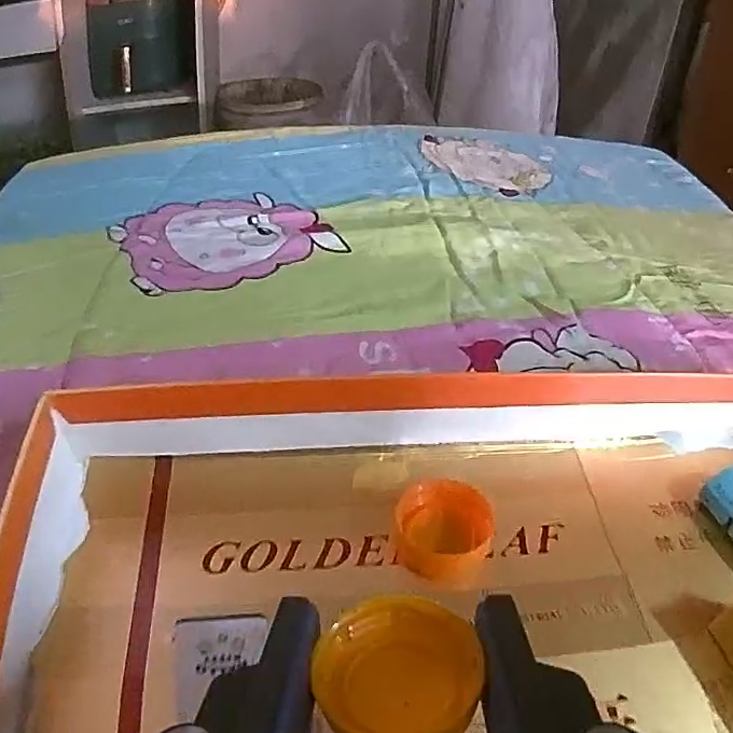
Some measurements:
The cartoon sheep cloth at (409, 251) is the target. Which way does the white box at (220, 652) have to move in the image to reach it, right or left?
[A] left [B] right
B
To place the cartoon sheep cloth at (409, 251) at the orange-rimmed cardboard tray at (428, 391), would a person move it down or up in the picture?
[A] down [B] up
A
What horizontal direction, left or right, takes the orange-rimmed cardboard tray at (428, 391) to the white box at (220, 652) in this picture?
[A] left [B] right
A
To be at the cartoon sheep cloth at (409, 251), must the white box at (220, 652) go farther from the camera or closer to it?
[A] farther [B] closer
A
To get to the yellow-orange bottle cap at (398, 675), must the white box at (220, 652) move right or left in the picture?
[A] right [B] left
A
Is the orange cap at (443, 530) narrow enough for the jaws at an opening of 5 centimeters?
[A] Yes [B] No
A
